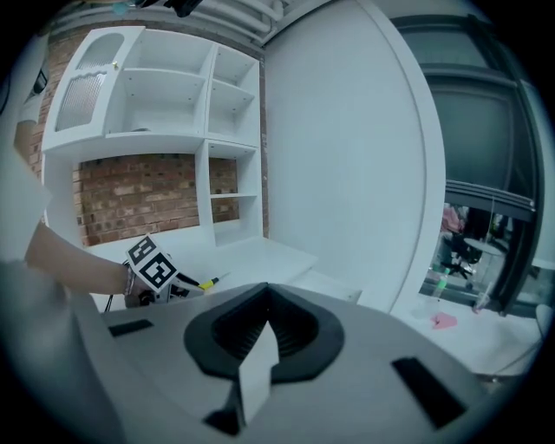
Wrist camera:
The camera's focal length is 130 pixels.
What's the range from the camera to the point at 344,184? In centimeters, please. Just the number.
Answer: 63.5
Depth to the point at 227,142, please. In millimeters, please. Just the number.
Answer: 522
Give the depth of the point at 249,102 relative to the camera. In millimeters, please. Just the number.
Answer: 588
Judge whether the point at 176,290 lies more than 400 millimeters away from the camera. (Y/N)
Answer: N
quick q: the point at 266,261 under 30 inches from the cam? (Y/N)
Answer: Y
